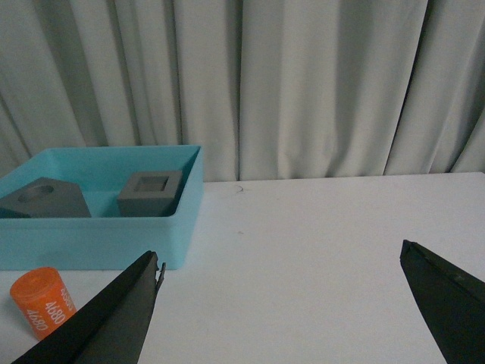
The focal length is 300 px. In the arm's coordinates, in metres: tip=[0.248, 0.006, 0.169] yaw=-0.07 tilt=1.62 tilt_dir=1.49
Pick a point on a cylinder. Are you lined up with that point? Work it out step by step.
Cylinder: pixel (42, 302)
Spot straight below the gripper: below the picture
Gap right in the picture ~ -0.230 m
Gap up in the picture ~ 0.148 m
Picture right, in the arm's axes = (cos(yaw), sin(yaw)) = (cos(-0.07), sin(-0.07)) = (0.998, -0.070)
Picture up, in the arm's axes = (-sin(yaw), cos(yaw)) = (0.070, 0.998)
Move = gap right * picture right + gap up * picture up = -0.230 * (0.998, -0.070) + 0.148 * (0.070, 0.998) = (-0.219, 0.164) m
Goal = tip + move = (0.248, 0.006) + (-0.219, 0.164) = (0.029, 0.170) m
Distance to move = sqrt((-0.219)**2 + 0.164**2) = 0.274 m
Lined up (within 0.02 m)? 0.274 >= 0.02, so no
